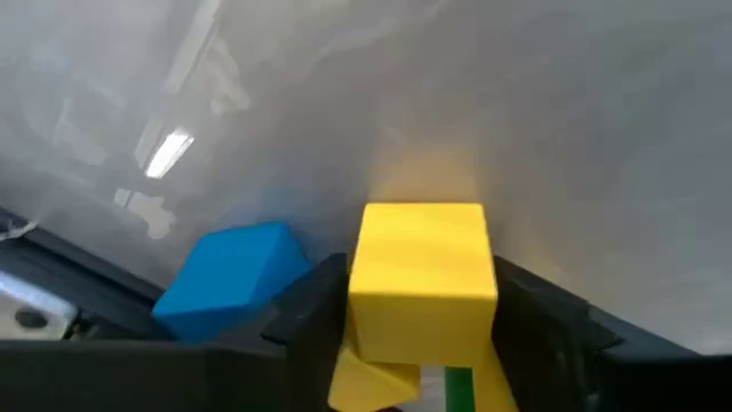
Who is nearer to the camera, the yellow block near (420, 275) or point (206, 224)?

I'd say the yellow block near (420, 275).

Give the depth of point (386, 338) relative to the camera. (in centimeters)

Point (386, 338) sits about 8.4 centimeters away.

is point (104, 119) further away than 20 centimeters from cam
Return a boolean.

false

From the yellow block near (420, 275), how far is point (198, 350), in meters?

Around 0.050 meters.

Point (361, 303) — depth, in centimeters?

It's 7.8 centimeters away.

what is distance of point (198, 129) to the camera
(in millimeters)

I'd say 92 millimeters.

